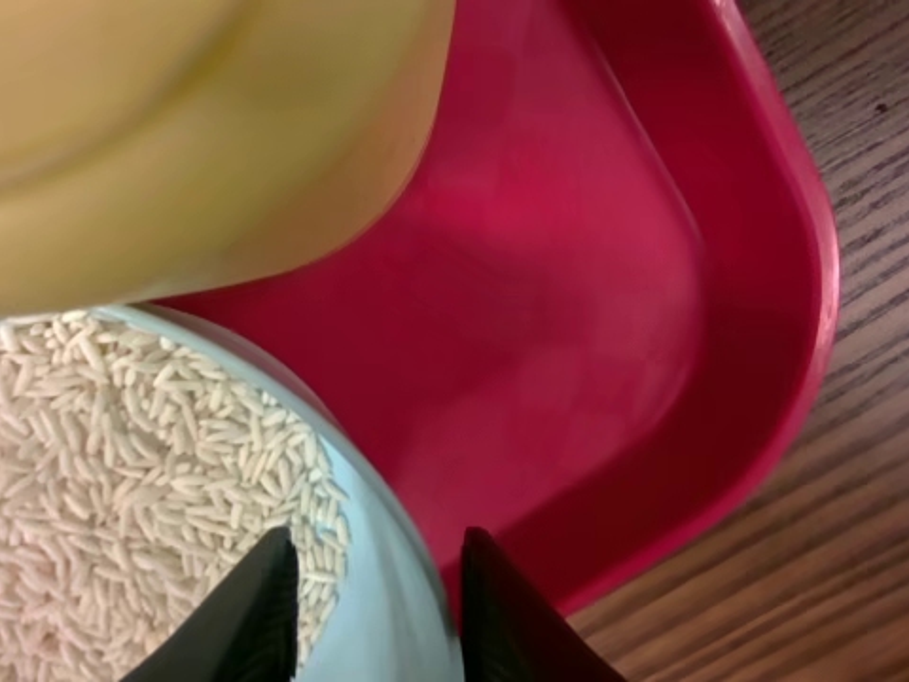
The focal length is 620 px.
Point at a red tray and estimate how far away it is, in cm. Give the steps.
Location: (557, 341)
Endpoints: (433, 134), (764, 476)
Size in the image = √((764 - 433)² + (476 - 134)²) = 476 px
True size ≈ 8.6 cm
Distance = focal length × true size / size in the image = 620 × 8.6 / 476 = 11.2 cm
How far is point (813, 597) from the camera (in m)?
0.141
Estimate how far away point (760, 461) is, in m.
0.111
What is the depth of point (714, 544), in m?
0.137
